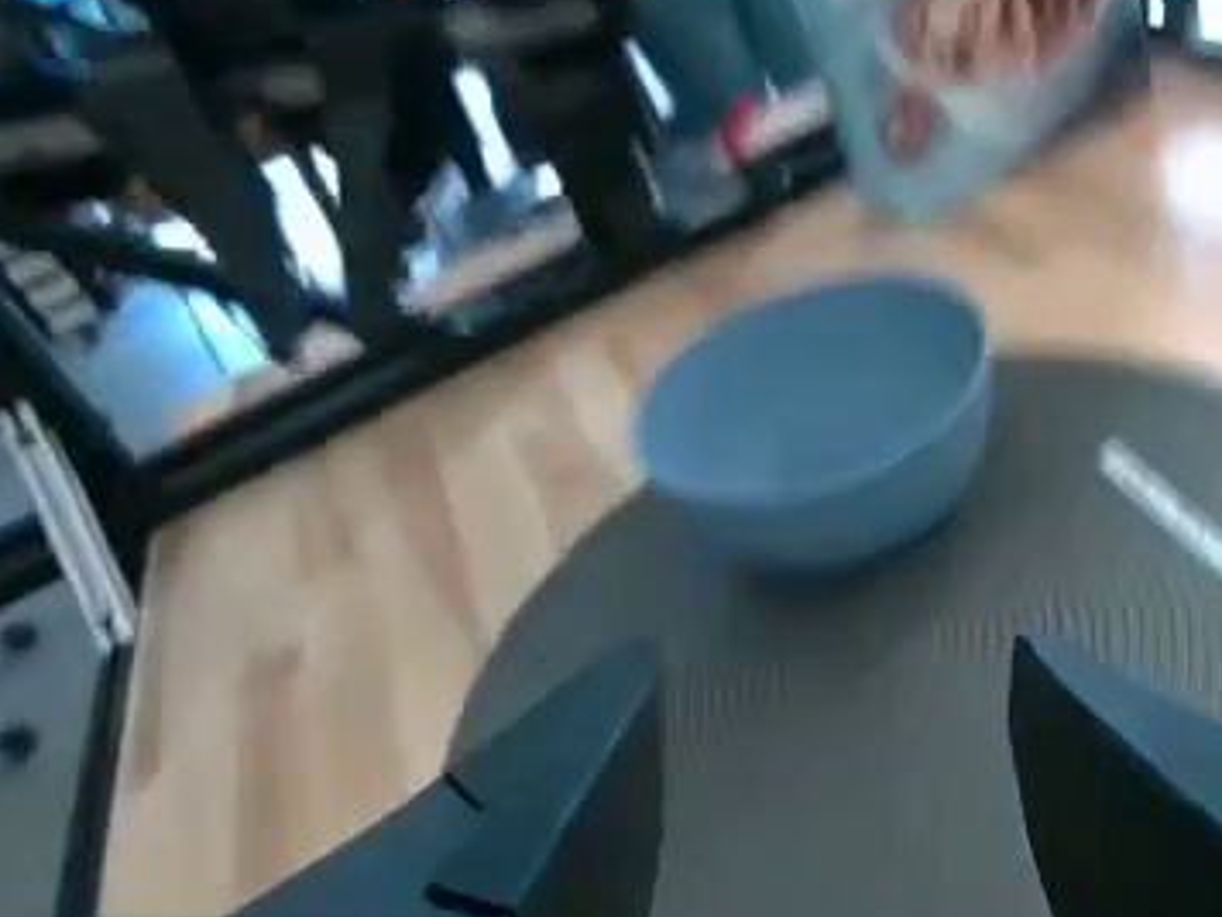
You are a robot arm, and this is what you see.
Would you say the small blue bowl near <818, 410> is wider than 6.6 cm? Yes.
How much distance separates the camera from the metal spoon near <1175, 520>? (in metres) Depth: 0.425 m.
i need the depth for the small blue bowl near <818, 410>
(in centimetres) About 51.3 cm from the camera.
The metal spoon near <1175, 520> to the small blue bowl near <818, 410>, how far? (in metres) Best guess: 0.166 m.
